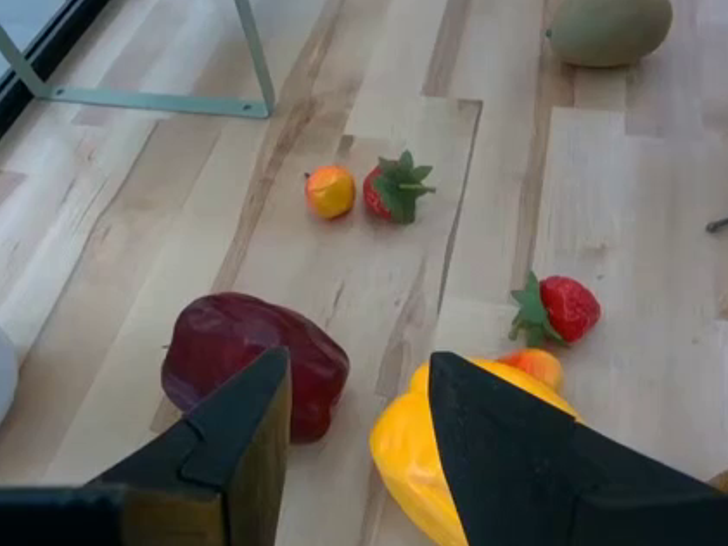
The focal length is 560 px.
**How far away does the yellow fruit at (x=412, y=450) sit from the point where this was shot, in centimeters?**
20.6 cm

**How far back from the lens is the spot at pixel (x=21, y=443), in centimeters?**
28.0 cm

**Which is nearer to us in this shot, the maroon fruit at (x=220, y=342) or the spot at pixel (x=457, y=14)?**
the maroon fruit at (x=220, y=342)

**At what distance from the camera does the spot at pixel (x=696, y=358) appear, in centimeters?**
27.9 cm

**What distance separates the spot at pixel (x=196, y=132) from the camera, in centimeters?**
39.8 cm

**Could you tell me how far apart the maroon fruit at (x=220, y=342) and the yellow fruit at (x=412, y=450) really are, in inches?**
3.6 in

